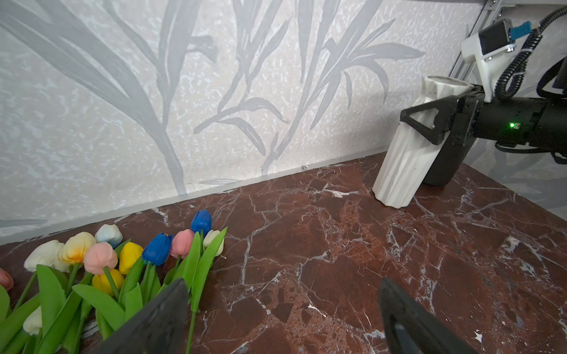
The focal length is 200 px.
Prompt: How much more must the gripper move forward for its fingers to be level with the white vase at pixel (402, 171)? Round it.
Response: 29 centimeters forward.

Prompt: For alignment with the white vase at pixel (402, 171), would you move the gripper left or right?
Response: Should be right.

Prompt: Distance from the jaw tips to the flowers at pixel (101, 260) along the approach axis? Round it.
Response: Approximately 14 centimeters.

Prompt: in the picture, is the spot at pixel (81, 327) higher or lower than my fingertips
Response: In the picture, the spot at pixel (81, 327) appears lower than the fingertips.

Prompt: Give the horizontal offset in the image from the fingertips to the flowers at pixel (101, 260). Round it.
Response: 25 centimeters to the left, approximately.

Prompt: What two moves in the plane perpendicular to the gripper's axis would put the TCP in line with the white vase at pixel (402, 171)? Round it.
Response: The gripper should go 24 centimeters to the right and 8 centimeters down.

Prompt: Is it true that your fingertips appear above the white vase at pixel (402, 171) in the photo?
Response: No.

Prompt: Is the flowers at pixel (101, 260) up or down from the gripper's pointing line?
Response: In the gripper's own frame, the vertical direction toward the flowers at pixel (101, 260) is down.

